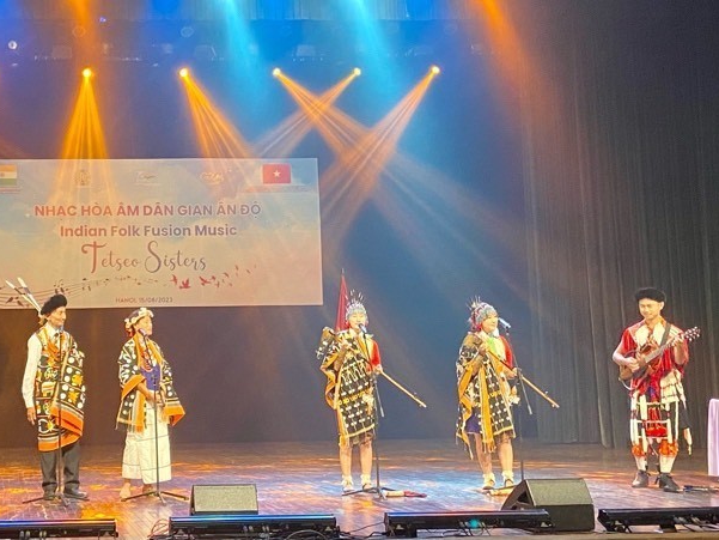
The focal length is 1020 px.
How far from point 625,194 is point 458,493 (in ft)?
17.5

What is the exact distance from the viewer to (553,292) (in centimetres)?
1259

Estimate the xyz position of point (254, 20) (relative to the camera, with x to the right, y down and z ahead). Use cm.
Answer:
(-123, -291, 1189)

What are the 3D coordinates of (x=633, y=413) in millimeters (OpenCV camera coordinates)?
(2045, 1072, 7634)

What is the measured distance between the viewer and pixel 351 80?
43.6ft

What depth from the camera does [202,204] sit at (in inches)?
493

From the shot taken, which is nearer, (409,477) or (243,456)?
(409,477)

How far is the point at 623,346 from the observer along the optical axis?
761cm

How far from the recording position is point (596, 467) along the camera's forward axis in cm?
936

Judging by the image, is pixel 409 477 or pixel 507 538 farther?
pixel 409 477

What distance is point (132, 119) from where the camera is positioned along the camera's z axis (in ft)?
42.4

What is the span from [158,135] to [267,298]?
8.19 ft

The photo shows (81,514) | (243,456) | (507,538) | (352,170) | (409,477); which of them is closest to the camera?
(507,538)

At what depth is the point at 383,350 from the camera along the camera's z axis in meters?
13.3

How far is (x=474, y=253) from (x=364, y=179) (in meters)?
1.75

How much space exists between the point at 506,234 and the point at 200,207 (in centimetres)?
403

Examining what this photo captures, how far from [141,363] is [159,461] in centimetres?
74

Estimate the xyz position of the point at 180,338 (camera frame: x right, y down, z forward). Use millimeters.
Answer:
(-2271, 863, 12876)

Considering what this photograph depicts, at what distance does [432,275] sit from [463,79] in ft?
8.63

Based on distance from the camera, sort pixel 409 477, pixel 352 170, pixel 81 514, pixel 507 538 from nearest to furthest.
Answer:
1. pixel 507 538
2. pixel 81 514
3. pixel 409 477
4. pixel 352 170

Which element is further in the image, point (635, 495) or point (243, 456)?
point (243, 456)

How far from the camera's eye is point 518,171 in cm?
1355

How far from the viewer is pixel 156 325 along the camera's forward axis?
12.8 metres
